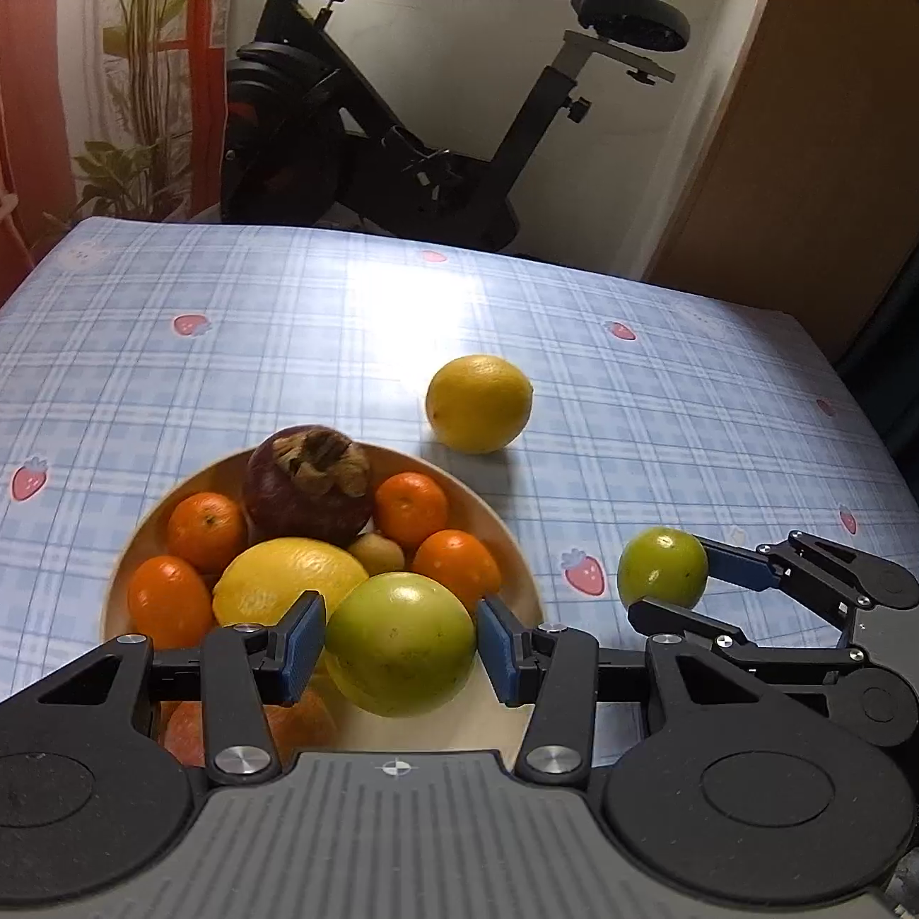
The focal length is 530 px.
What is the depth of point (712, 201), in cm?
50.1
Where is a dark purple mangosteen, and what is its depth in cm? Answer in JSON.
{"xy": [310, 488], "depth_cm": 21.6}
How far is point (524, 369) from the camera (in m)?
0.368
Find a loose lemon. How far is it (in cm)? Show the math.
Position in the image: (480, 404)
Edges: (425, 400), (531, 409)
Size in the image = √((531 - 425)² + (409 - 400)²) = 106 px
True size ≈ 5.9 cm
Distance = focal length × true size / size in the image = 530 × 5.9 / 106 = 29.5 cm
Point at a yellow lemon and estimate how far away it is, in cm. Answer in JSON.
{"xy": [289, 577], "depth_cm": 18.9}
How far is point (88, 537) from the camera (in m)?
0.243
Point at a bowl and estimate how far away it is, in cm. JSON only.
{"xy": [505, 538], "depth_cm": 24.9}
